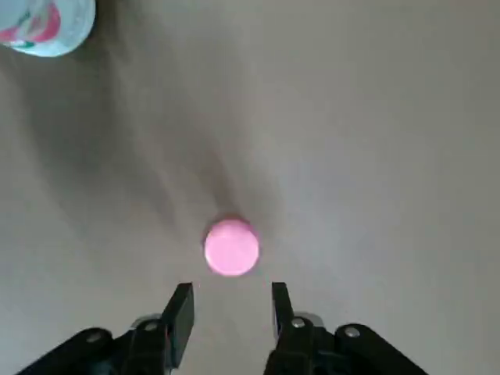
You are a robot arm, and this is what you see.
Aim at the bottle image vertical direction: up
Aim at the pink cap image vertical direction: up
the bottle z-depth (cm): 15.9
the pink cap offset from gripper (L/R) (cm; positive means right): -0.5
